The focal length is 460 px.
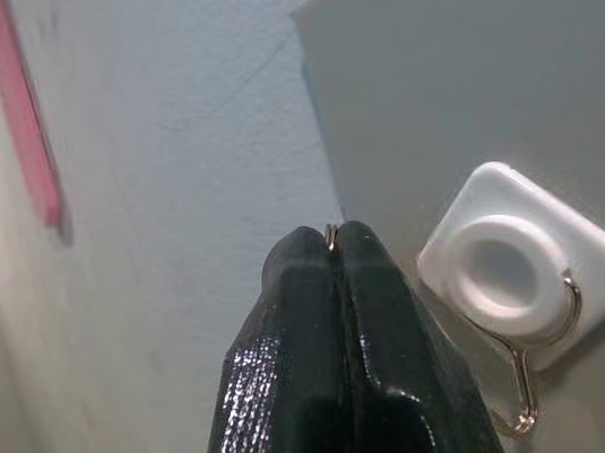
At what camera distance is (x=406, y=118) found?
122 mm

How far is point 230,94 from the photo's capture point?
0.593 ft

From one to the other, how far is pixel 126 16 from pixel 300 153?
0.145m

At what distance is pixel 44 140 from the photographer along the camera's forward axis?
0.417 metres

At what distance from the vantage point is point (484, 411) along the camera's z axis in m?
0.061

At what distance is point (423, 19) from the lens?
0.109m

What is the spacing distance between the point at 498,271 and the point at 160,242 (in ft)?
0.663

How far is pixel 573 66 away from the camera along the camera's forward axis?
0.297 ft

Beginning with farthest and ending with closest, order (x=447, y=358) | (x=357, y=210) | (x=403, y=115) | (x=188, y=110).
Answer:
1. (x=188, y=110)
2. (x=357, y=210)
3. (x=403, y=115)
4. (x=447, y=358)

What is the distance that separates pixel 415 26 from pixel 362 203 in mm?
53

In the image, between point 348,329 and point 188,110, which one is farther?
point 188,110

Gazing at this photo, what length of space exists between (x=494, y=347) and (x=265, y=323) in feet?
0.242

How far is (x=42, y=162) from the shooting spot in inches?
16.59

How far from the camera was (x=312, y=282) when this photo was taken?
7.3 cm

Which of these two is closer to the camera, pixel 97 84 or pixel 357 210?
pixel 357 210

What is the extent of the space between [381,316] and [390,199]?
0.071m

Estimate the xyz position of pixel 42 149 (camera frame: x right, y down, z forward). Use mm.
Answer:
(-243, -72, 421)

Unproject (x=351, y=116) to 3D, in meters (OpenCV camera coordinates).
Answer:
(0.014, -0.033, 0.137)

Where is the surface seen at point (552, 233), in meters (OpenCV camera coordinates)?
(0.053, 0.001, 0.098)

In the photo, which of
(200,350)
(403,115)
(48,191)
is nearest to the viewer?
(403,115)

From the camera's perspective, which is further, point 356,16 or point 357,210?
point 357,210

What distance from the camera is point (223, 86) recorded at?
18.4cm

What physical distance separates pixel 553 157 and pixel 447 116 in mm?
26
